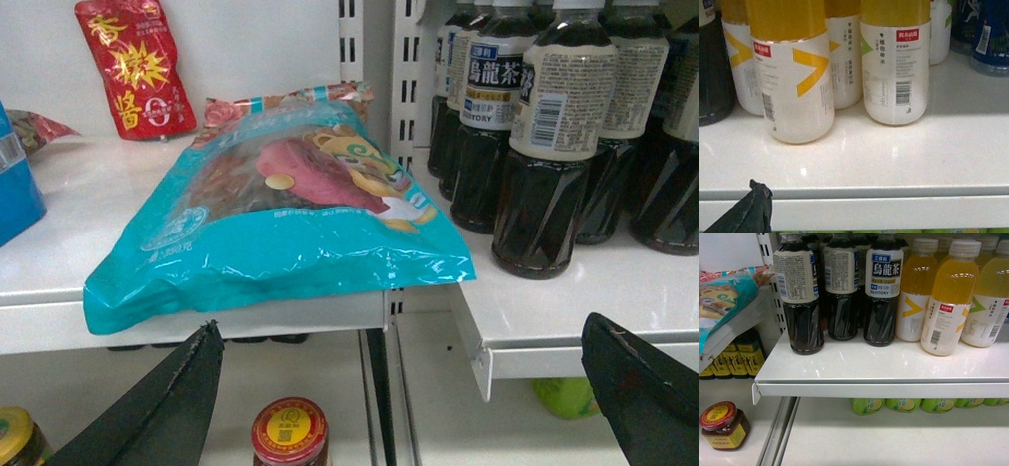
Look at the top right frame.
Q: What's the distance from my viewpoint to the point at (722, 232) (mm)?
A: about 82 mm
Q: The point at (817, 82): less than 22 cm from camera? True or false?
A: false
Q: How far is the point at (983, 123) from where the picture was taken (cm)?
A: about 38.3 cm
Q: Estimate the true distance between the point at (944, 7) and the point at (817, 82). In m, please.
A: about 0.207 m
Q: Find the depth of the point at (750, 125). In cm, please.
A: about 39.7 cm
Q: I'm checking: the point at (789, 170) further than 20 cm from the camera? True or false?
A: true
